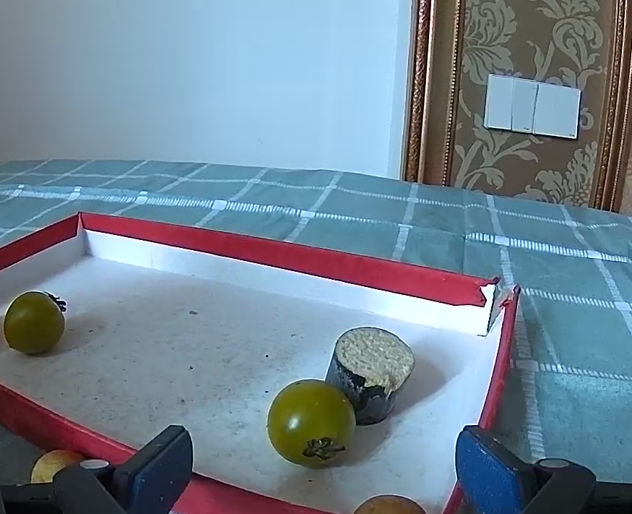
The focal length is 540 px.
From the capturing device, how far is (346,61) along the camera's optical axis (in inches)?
34.04

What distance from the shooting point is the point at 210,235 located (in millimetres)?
355

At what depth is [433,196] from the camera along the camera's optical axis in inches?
22.82

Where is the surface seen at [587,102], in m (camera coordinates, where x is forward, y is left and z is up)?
(0.814, -0.458, 0.272)

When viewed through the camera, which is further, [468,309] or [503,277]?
[503,277]

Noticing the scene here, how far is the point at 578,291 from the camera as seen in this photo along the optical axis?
0.375 m

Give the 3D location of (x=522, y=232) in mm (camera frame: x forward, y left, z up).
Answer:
(486, -195, 26)

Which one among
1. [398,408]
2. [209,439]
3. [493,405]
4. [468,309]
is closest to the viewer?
[493,405]

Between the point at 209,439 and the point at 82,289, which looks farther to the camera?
the point at 82,289

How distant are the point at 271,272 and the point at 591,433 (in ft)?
0.690

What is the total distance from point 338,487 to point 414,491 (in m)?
0.029

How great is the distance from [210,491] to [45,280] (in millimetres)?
263

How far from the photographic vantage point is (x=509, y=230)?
49.1cm

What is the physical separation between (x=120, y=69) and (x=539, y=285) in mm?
773

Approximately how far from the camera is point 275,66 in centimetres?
86.4

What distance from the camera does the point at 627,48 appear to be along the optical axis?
0.780m

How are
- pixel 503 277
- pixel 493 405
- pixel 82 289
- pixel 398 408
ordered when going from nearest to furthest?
1. pixel 493 405
2. pixel 398 408
3. pixel 82 289
4. pixel 503 277

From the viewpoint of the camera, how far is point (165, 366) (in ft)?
0.871

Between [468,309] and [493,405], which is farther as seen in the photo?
[468,309]

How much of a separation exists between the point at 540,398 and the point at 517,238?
0.249m

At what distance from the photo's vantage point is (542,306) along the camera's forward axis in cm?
35.0

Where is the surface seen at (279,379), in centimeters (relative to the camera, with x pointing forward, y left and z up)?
(26.0, 1.8, -6.0)

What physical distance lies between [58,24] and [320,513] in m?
0.951
